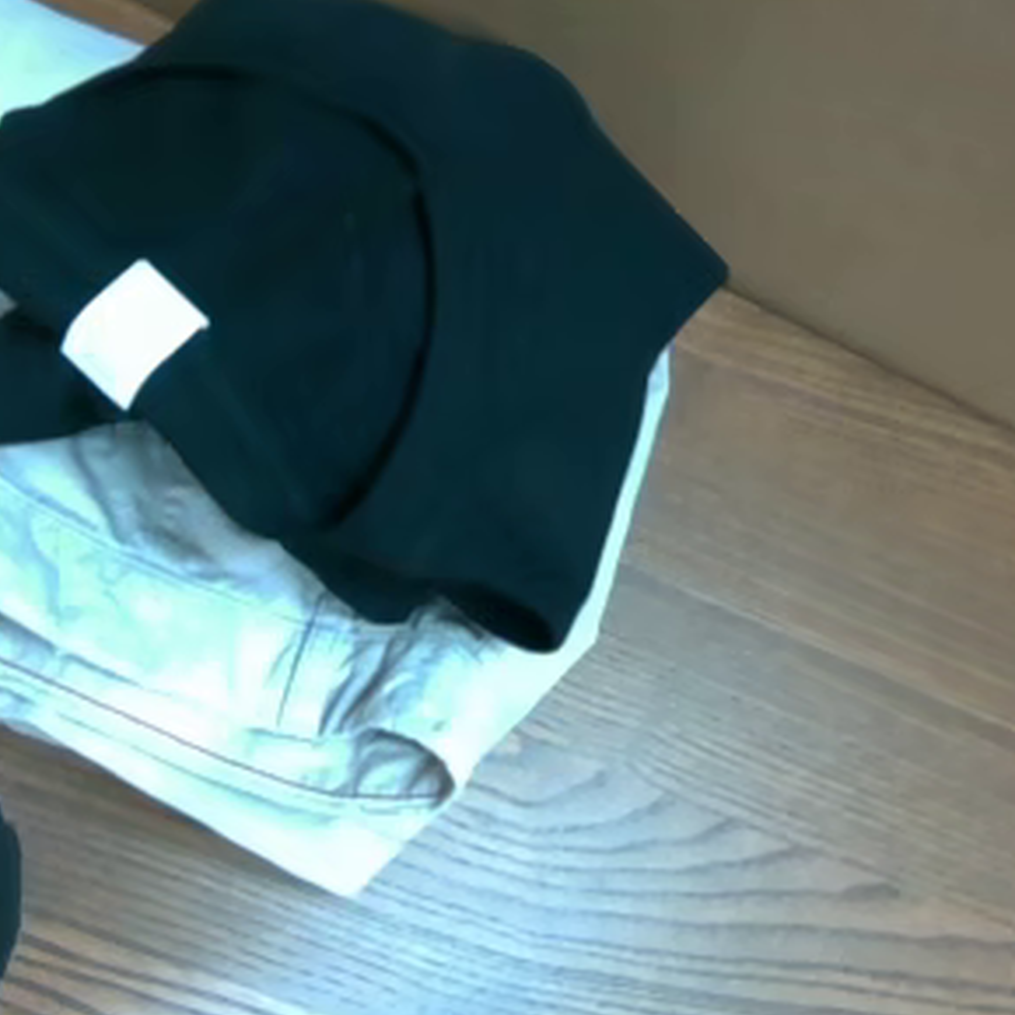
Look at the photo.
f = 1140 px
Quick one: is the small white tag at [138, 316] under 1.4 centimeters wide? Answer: no
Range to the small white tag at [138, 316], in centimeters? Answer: about 31.4 centimeters
